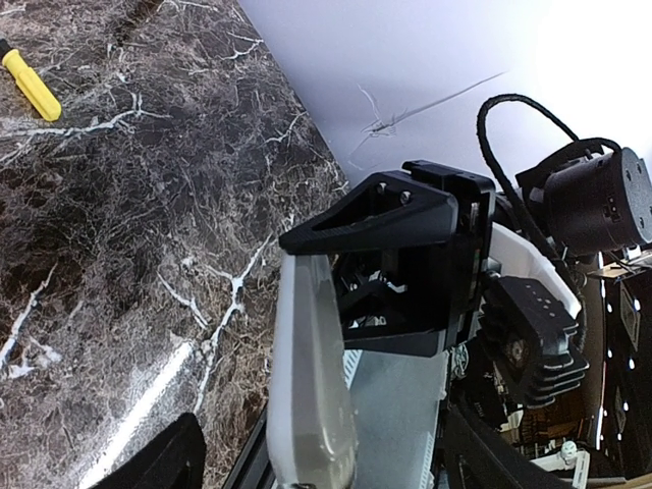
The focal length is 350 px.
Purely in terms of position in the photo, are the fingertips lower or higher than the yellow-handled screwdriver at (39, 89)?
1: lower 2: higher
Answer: 1
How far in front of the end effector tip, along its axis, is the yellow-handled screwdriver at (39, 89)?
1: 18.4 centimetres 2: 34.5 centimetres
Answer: 1
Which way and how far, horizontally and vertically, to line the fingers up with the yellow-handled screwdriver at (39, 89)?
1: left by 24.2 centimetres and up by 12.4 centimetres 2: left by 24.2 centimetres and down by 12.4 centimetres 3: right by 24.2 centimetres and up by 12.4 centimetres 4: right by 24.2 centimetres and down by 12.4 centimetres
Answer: 1
